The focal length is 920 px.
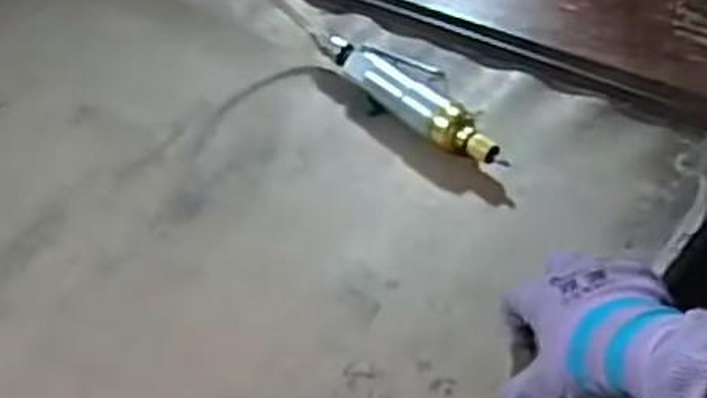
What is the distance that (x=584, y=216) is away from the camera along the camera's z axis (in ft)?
2.356

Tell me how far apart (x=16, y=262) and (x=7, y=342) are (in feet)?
0.276

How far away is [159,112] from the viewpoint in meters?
0.901

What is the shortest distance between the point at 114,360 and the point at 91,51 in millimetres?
400

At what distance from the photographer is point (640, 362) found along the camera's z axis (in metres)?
0.459

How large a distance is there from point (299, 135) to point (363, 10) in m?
0.194

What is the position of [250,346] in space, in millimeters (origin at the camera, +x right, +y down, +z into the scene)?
(-72, 104, 656)

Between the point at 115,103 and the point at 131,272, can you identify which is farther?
the point at 115,103

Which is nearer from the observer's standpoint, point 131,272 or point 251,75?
point 131,272

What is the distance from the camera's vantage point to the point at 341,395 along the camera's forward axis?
618 mm

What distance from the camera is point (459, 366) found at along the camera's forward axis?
625 millimetres

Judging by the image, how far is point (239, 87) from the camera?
90.6 cm

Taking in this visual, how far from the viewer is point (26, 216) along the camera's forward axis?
2.664ft

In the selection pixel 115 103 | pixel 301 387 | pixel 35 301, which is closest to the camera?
pixel 301 387

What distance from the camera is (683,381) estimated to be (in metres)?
0.430

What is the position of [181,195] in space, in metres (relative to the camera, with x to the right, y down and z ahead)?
(-0.144, -0.003, 0.783)

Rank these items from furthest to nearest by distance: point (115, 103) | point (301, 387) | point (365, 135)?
point (115, 103) > point (365, 135) > point (301, 387)

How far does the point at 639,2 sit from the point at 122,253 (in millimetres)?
547

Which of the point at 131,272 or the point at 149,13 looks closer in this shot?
the point at 131,272

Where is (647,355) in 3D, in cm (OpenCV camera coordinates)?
(14.7, 7.9, 45.6)

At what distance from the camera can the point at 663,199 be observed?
72.1 cm

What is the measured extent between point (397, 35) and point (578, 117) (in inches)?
8.53

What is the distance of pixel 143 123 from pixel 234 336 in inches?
12.04
